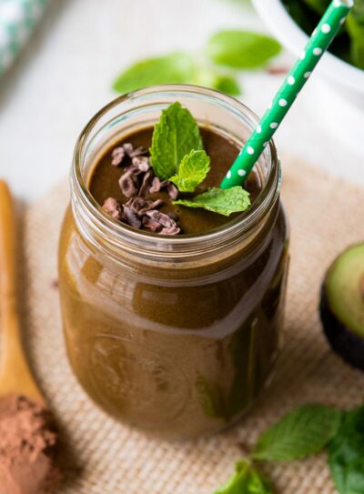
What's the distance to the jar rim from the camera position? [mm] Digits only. 415
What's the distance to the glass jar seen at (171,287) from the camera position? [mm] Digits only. 434
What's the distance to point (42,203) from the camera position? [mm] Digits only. 579
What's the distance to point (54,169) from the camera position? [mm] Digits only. 616
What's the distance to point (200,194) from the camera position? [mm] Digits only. 442
